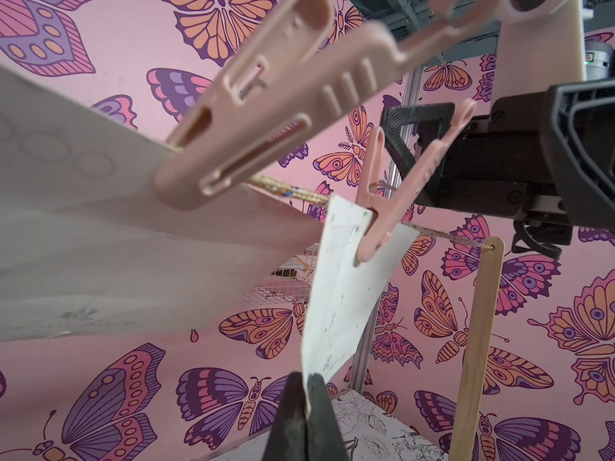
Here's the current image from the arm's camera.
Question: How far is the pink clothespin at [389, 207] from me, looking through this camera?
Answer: Estimated at 127mm.

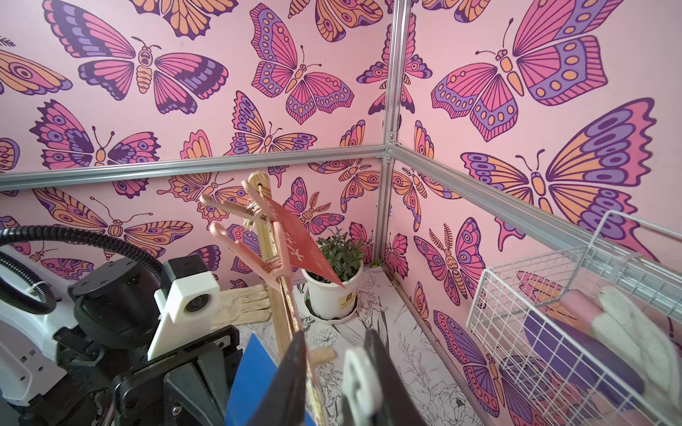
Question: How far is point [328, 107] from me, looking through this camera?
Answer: Estimated at 658mm.

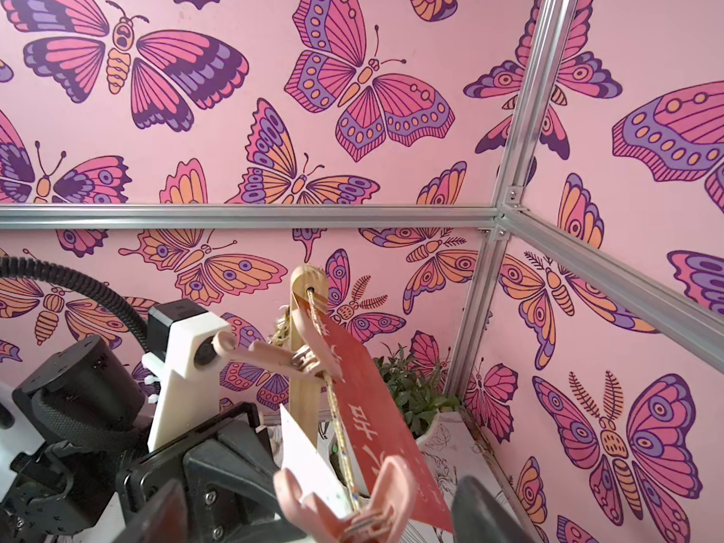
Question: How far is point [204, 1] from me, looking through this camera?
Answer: Estimated at 481mm.

